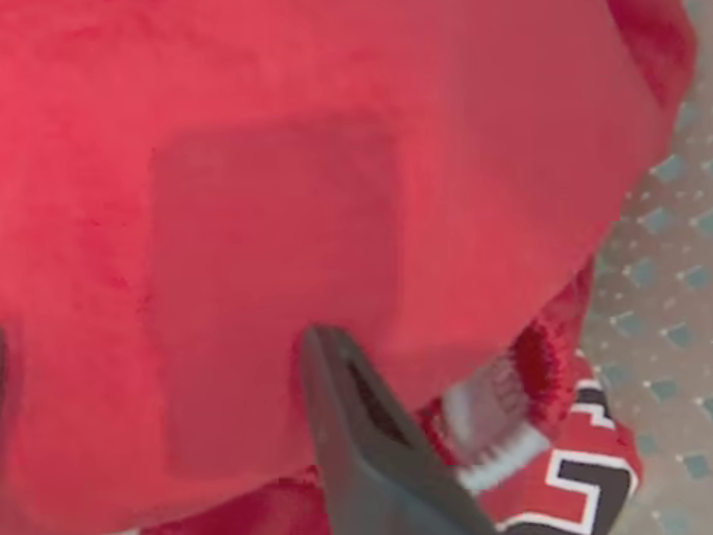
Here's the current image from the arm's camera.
1. How far is the spot at (594, 517) located from the spot at (661, 374)? Give it in centimeters. Roughly is fine. Just the number.
4
2. what's the real distance the spot at (607, 505) to the spot at (689, 322)
Give it in centimeters. Roughly is fine. Just the number.
4
3. distance camera the spot at (686, 49)
Give it in centimeters. Roughly is fine. Just the number.
20
4. Checking: how far is the spot at (689, 322) from my camera right now? Give it in centimeters. Roughly is fine. Just the number.
19
5. For the log: distance between the spot at (686, 49) and the spot at (639, 323)? Give it in centimeters. Roughly is fine. Just the number.
6
6. I want to know how far the spot at (639, 323) is from the camera. Give it in centimeters. Roughly is fine. Just the number.
20
7. How far from the camera would you say the spot at (661, 374) is? Give it in centimeters. Roughly is fine. Just the number.
19
